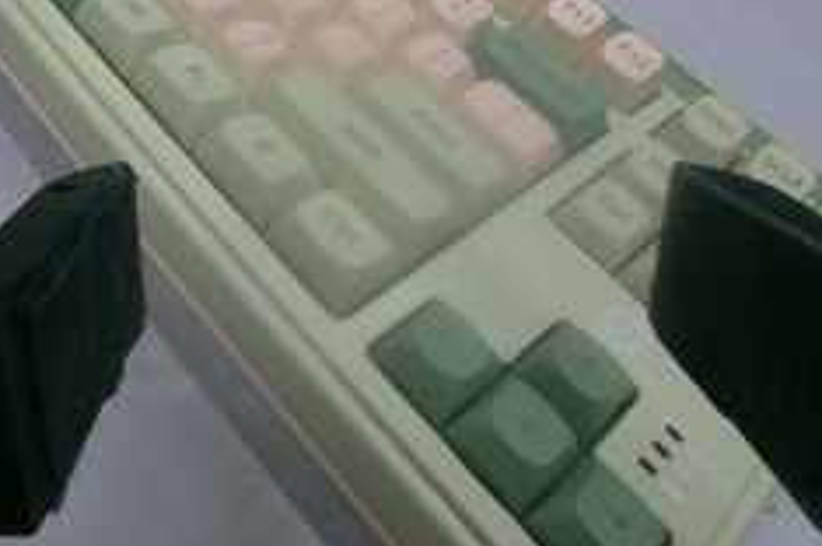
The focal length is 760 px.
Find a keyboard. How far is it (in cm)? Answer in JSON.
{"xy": [404, 127], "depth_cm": 16.7}
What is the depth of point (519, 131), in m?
0.17
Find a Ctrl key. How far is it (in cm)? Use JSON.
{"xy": [327, 239], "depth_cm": 14.2}
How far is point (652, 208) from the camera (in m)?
0.17
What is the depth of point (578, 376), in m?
0.14
